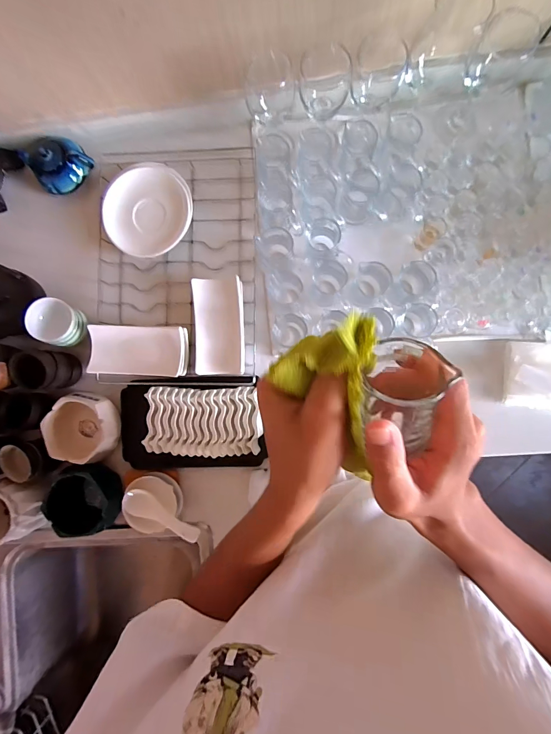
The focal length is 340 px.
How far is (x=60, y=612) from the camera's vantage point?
74.7 cm

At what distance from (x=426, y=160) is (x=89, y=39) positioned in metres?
0.50

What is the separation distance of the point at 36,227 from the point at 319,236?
53.1 cm

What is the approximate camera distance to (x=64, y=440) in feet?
1.87

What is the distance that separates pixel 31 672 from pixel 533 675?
2.857 feet

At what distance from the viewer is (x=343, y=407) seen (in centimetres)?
20.0

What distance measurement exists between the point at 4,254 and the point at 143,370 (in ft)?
1.22

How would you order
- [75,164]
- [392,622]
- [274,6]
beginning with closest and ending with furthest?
[392,622] < [274,6] < [75,164]

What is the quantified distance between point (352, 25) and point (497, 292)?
418 mm

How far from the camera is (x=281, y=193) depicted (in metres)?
0.54

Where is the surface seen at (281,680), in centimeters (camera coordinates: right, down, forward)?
(0.4, 18.5, 20.2)

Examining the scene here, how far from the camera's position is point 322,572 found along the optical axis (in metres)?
0.27

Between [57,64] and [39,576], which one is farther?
[39,576]

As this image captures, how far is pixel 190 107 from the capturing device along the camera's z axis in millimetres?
555

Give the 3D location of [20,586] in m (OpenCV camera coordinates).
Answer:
(-0.493, 0.424, 0.661)

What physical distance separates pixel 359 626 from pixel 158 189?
0.62 metres

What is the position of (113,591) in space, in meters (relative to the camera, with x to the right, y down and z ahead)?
(-0.388, 0.537, 0.819)

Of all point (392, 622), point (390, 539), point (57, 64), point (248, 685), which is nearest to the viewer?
point (248, 685)

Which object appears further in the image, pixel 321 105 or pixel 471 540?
pixel 321 105

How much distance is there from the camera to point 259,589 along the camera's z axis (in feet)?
0.85

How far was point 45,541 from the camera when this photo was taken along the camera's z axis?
2.051ft

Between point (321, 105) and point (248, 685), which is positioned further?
point (321, 105)

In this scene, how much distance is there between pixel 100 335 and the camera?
1.759ft
